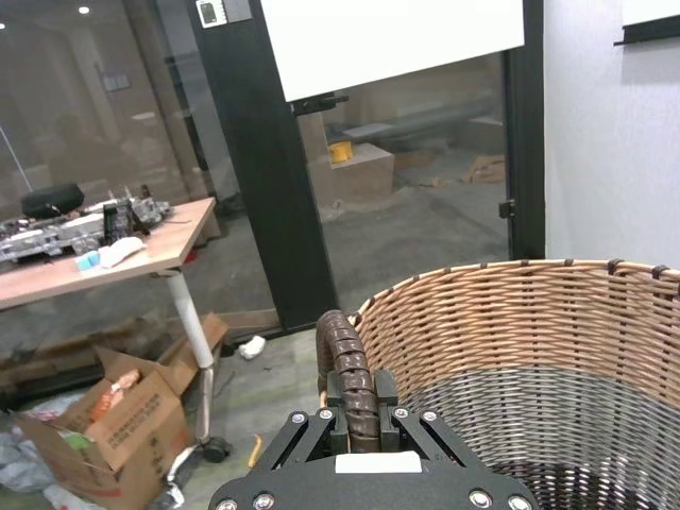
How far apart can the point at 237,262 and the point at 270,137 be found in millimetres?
565

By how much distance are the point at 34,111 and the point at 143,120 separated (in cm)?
38.3

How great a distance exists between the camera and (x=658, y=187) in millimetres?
1323

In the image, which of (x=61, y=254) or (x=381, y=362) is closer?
(x=381, y=362)

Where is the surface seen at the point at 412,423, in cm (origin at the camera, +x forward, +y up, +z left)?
(14.6, -5.8, -2.7)

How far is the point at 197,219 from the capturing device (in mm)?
1394

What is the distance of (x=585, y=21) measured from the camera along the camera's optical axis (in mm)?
1438

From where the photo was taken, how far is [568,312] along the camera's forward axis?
38.0cm

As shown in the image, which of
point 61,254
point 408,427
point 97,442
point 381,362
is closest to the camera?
point 408,427

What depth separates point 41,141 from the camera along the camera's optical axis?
1563mm

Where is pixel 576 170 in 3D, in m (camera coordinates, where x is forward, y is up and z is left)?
(1.666, 0.357, -0.971)

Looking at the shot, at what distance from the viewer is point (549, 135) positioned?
177.0 centimetres

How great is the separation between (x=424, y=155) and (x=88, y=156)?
1.36 meters

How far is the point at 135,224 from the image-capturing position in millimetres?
1280

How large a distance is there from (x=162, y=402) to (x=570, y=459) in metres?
1.22

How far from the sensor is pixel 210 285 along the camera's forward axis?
1.86 m

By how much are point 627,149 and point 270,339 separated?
63.29 inches

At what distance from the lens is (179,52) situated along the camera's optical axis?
151.7 cm

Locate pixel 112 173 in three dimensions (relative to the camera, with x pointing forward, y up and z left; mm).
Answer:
(1637, 338, 882)

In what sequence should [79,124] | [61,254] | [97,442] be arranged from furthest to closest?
[79,124] > [61,254] > [97,442]

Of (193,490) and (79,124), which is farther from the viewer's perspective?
(79,124)

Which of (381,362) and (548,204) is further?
(548,204)

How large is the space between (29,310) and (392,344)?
211.0cm
